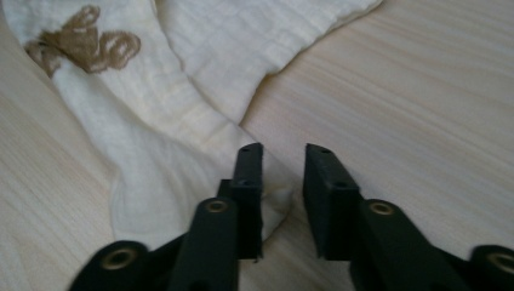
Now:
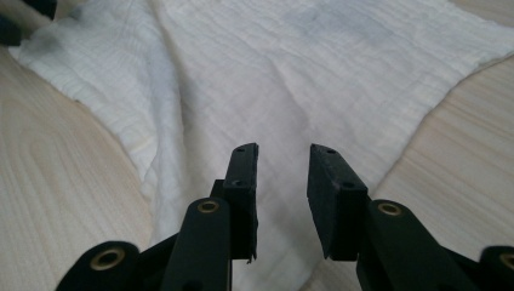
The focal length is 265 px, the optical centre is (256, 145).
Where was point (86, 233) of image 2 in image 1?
[0, 199]
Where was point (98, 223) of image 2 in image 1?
[13, 187]
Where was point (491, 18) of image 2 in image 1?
out of view
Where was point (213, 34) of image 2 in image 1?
out of view
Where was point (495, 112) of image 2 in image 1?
[415, 17]
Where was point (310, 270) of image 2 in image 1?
hidden
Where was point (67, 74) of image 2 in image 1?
out of view
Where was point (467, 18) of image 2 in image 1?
out of view
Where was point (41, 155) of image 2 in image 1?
out of view
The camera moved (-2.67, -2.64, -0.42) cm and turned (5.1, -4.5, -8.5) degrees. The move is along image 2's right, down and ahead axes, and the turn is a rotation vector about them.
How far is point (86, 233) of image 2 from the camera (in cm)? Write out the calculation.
Match in image 1: (0, 199)
Lens distortion: small
With the camera's turn undone = (0, 199) rotated by (-5.1, 4.5, 8.5) degrees = (28, 184)
Disparity in x = 28 - 86 = -58 px
Pixels from centre = 28 - 256 = -228 px
Depth = (focal length * move right - pixels from centre * move ahead) / disparity = (265 * (-2.67) - (-228) * (-0.42)) / (-58) = (-707.55 - 95.76) / (-58) = -803.31 / (-58) = 13.9 cm
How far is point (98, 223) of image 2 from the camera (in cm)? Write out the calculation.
Match in image 1: (13, 187)
Lens distortion: small
With the camera's turn undone = (13, 187) rotated by (-5.1, 4.5, 8.5) degrees = (41, 175)
Disparity in x = 41 - 98 = -57 px
Pixels from centre = 41 - 256 = -215 px
Depth = (focal length * move right - pixels from centre * move ahead) / disparity = (265 * (-2.67) - (-215) * (-0.42)) / (-57) = (-707.55 - 90.3) / (-57) = -797.85 / (-57) = 14.0 cm
